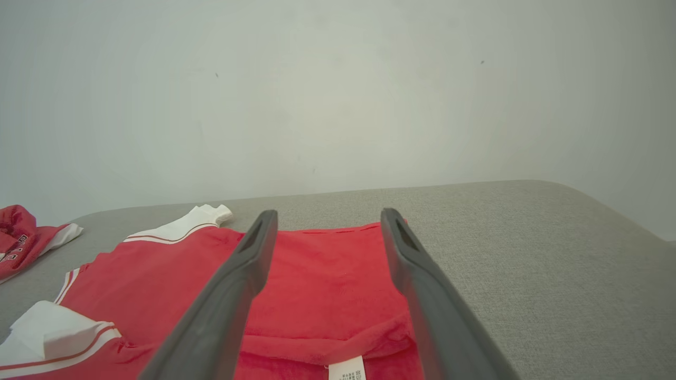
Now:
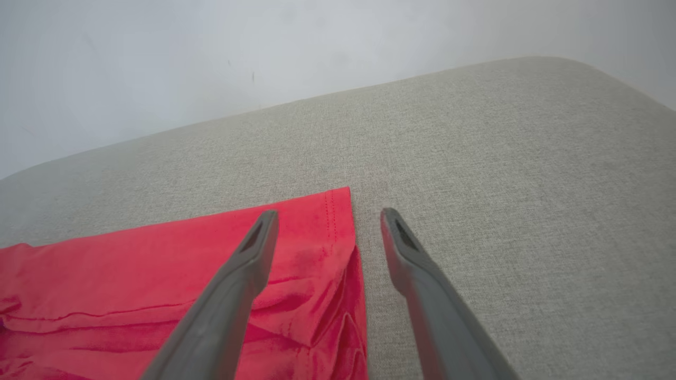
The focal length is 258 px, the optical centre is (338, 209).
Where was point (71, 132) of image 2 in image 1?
[156, 187]
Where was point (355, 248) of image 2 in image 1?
hidden
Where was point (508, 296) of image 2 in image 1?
[531, 329]
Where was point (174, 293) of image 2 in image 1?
[295, 307]
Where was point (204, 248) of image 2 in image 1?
[311, 281]
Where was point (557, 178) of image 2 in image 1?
[556, 262]
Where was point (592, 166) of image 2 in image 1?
[580, 256]
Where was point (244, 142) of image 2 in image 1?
[324, 214]
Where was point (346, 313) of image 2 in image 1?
hidden
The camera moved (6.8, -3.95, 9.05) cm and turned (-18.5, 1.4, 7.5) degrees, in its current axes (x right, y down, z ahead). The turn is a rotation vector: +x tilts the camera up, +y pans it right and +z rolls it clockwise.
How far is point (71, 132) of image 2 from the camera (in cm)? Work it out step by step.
Same point in image 1: (156, 187)
Lens distortion: too large to triangulate
Estimated depth ≈ 56.6 cm
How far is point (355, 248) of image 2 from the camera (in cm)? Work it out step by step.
Same point in image 1: hidden, so can't triangulate
Estimated depth ≈ 16.6 cm
